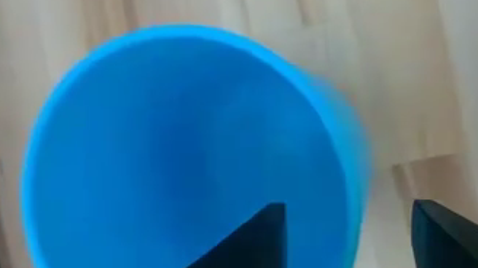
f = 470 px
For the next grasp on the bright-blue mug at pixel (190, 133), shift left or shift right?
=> Should be left.
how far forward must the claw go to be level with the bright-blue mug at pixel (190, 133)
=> The bright-blue mug at pixel (190, 133) is 2.7 in ahead.
